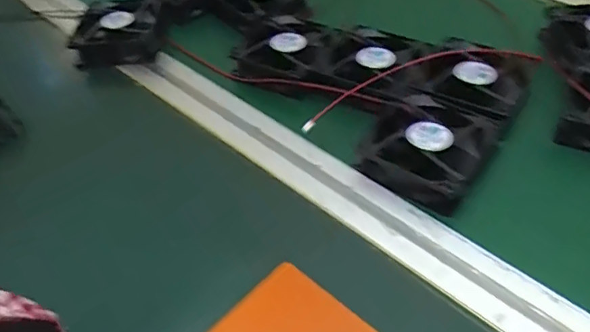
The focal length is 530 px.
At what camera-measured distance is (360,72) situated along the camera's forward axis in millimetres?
463

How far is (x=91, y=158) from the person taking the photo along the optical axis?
2.110 feet

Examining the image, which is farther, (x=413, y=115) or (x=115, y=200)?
(x=115, y=200)

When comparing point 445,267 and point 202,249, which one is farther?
point 202,249

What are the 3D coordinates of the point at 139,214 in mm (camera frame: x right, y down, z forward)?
(-222, 69, 760)

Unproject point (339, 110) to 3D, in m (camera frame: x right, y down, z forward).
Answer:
(0.040, -0.050, 0.477)

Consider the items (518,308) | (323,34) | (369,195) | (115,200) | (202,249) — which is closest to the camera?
(518,308)

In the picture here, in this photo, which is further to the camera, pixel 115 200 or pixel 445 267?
pixel 115 200

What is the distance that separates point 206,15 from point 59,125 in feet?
0.709

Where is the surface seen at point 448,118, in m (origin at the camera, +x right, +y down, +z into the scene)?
(0.116, -0.035, 0.401)

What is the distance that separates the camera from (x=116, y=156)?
654mm

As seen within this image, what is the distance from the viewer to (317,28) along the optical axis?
1.611 ft

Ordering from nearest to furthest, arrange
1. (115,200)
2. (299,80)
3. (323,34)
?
(299,80)
(323,34)
(115,200)

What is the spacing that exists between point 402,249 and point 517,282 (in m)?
0.070

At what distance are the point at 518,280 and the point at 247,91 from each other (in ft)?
0.937

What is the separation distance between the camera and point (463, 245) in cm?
33.7

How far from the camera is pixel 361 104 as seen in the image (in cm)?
47.4

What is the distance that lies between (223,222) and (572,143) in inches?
19.99

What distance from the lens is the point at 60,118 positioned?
23.77 inches

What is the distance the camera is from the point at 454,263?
1.074 ft

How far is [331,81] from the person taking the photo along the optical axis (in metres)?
0.440

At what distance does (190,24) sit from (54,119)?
0.199 meters

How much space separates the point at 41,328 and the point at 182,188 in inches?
18.59
